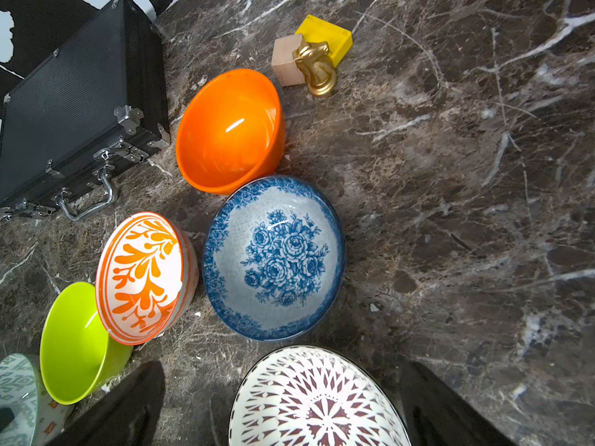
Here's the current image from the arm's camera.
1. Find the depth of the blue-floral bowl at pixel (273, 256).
Roughly 23.5 cm
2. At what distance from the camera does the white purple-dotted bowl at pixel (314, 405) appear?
Roughly 19.3 cm
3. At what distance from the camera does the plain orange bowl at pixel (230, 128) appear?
Roughly 26.1 cm
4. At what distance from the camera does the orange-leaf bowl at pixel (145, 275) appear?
Roughly 26.5 cm
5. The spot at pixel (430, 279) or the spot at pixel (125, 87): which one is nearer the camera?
The spot at pixel (430, 279)
